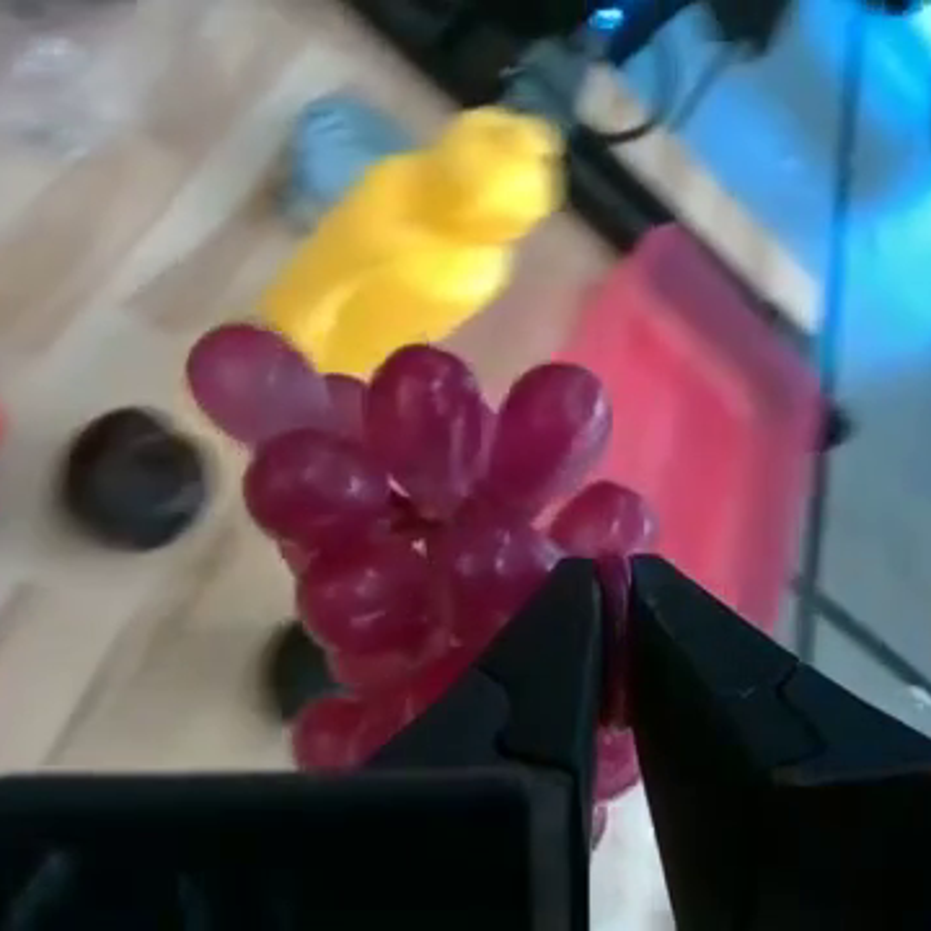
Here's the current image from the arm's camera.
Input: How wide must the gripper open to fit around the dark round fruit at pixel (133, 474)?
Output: around 5.2 cm
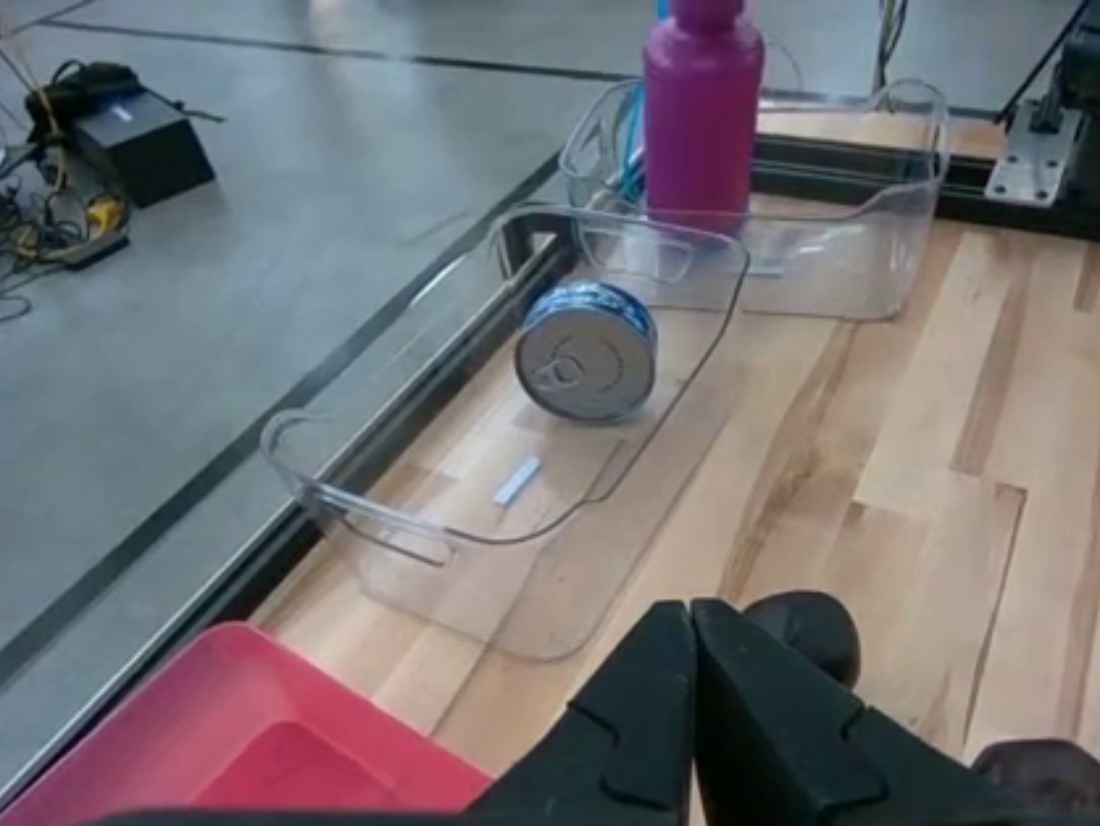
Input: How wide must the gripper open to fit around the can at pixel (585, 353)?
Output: around 8.4 cm
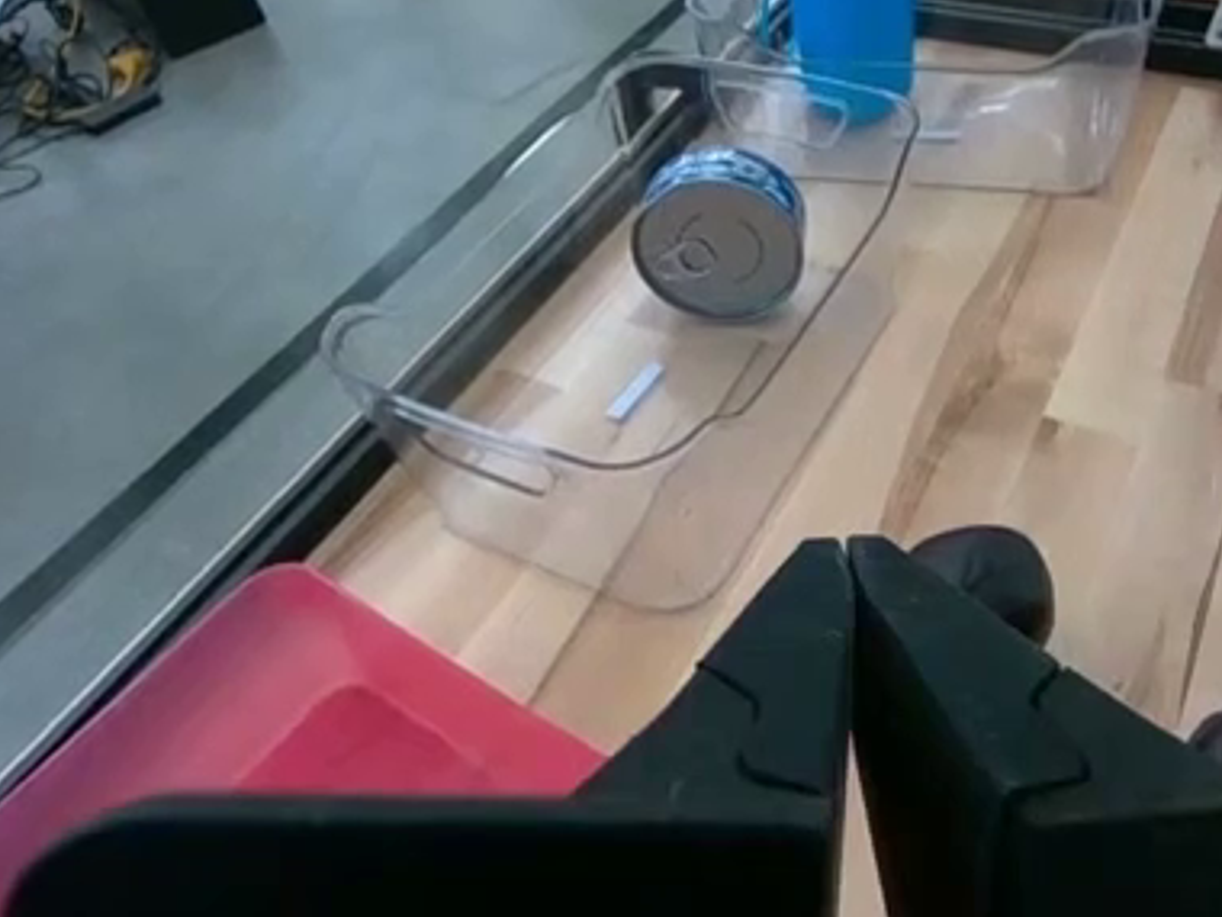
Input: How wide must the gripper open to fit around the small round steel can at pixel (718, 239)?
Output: around 8.4 cm
